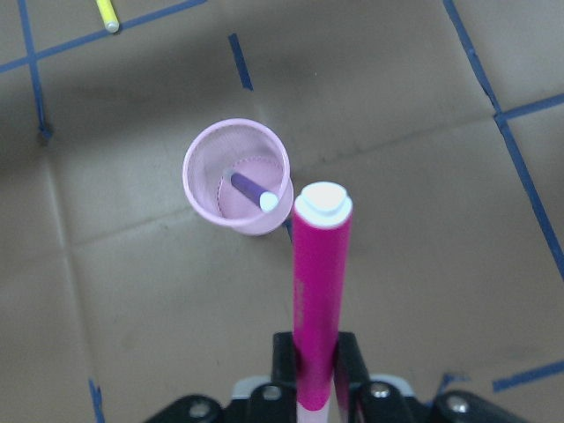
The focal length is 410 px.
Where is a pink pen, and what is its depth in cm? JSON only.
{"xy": [323, 204], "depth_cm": 10.1}
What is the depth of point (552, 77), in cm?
42.4
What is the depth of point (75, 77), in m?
0.479
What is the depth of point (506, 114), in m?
0.422
